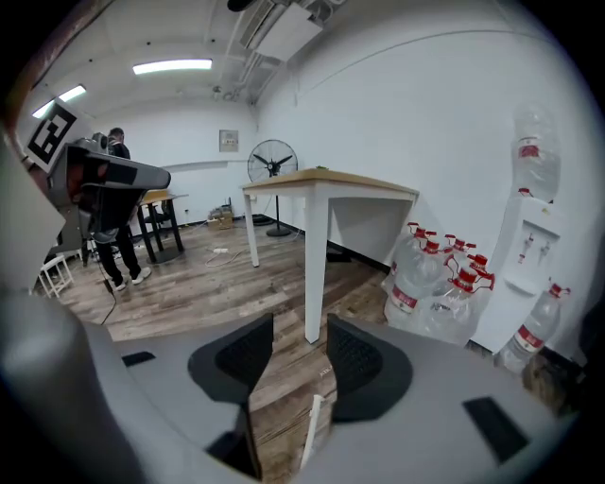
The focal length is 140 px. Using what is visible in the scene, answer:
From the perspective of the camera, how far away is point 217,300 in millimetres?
921

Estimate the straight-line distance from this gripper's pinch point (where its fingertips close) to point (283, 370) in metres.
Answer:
0.656

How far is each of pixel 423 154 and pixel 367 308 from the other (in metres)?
1.173

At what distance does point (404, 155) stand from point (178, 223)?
4226mm

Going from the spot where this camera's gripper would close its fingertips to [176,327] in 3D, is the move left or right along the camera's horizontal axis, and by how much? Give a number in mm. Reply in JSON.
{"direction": "left", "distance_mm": 759}

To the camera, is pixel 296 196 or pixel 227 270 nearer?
pixel 296 196

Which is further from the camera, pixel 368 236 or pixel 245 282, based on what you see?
pixel 368 236

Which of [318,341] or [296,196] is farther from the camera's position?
[318,341]

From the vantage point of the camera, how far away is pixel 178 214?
2.755 meters

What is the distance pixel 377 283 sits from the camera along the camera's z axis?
1.116m

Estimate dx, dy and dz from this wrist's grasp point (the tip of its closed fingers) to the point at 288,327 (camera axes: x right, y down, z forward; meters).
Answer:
(-0.063, 0.416, 0.644)

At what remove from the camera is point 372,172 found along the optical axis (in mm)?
1139

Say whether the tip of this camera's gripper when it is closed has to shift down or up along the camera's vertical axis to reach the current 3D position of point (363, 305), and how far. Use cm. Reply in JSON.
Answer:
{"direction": "down", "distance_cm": 36.0}

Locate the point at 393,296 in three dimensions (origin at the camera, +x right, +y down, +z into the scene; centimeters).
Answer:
(51.6, 28.7, 69.8)

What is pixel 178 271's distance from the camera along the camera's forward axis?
1.221 metres

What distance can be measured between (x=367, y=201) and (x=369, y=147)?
1.653 ft

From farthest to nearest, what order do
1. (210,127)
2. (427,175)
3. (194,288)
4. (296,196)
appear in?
(210,127) → (194,288) → (427,175) → (296,196)

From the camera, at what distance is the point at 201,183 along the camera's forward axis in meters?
2.845

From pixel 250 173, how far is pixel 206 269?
60.35 inches

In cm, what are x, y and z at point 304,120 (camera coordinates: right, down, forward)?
(5.2, -174.3, 164.8)

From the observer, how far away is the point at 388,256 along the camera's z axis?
1193mm

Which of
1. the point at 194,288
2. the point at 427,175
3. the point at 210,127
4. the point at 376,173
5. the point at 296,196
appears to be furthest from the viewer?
the point at 210,127

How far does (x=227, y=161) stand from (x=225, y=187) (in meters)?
0.643

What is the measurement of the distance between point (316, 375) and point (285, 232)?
207.3cm

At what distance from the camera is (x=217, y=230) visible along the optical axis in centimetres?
265.1

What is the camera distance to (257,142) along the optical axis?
310.3 centimetres

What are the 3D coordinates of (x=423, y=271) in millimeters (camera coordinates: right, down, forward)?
(563, 123, 537)
